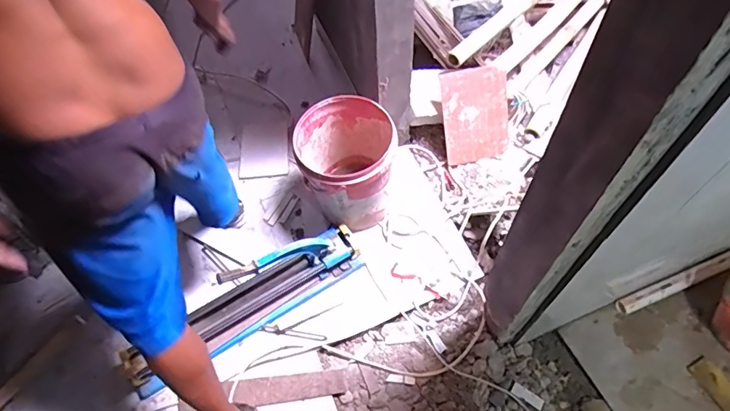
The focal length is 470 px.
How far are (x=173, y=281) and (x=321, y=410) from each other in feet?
2.063

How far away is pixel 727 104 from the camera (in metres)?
0.613

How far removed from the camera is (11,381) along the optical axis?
1459 millimetres

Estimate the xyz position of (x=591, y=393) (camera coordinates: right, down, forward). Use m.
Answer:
(0.687, 0.572, 1.431)

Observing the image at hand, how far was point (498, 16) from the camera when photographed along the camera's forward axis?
186.2 centimetres

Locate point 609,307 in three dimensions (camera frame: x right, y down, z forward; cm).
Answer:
(79.6, 33.2, 153.5)

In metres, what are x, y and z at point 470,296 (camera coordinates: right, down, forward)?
(0.349, 0.301, 1.559)

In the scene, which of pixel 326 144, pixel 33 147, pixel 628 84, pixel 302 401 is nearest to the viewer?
pixel 628 84

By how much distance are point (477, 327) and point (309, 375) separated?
54.2 centimetres

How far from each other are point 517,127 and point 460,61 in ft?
1.154

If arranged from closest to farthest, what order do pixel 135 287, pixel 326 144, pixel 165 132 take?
1. pixel 165 132
2. pixel 135 287
3. pixel 326 144

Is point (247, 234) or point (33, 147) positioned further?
point (247, 234)

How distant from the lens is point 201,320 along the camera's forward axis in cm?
149.9

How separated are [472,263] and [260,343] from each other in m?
0.736

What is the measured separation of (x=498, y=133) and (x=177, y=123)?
1.266 m

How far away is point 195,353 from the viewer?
1099mm

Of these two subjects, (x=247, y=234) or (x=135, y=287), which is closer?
(x=135, y=287)

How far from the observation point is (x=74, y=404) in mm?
1492

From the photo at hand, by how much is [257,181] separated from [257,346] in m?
0.647

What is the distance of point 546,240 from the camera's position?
85.1 centimetres

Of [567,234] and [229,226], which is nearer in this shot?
[567,234]

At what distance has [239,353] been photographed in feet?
4.862

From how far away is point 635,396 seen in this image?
1.418 meters
